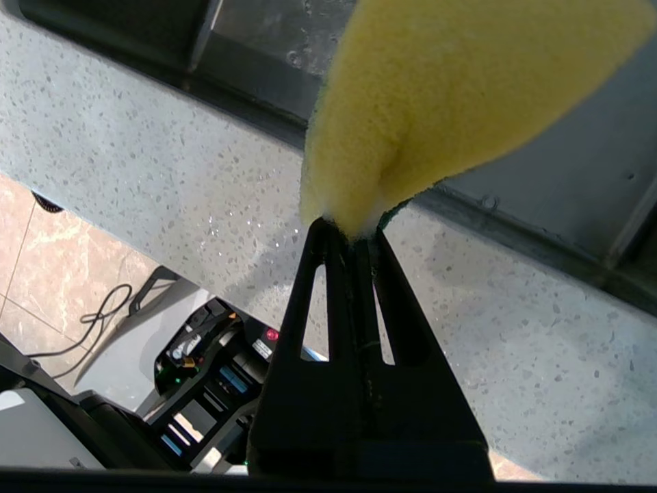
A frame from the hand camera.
- Could you tell me how far apart pixel (x=433, y=232) and pixel (x=478, y=305) really are?
A. 0.047 meters
B. 0.100 meters
C. 0.033 meters
D. 0.069 meters
- A. 0.047 meters
- Please verify whether the lens is less than 0.7 meters from pixel (x=142, y=302).
A. Yes
B. No
- B. No
- please estimate depth for pixel (x=596, y=471)
A. 0.242 meters
B. 0.115 meters
- A. 0.242 meters
- I need the actual distance from pixel (x=596, y=471) to pixel (x=523, y=330), not the on-screen one.
A. 0.039 meters
B. 0.057 meters
C. 0.085 meters
D. 0.125 meters
- C. 0.085 meters
- Let me know the depth of pixel (x=433, y=232).
A. 0.154 meters
B. 0.096 meters
C. 0.398 meters
D. 0.248 meters
- D. 0.248 meters
- Range to pixel (x=554, y=389)?
A. 0.438 meters
B. 0.791 meters
C. 0.242 meters
D. 0.134 meters
- C. 0.242 meters
- Report the depth value at pixel (x=478, y=305).
A. 0.248 meters
B. 1.620 meters
C. 0.463 meters
D. 0.866 meters
- A. 0.248 meters
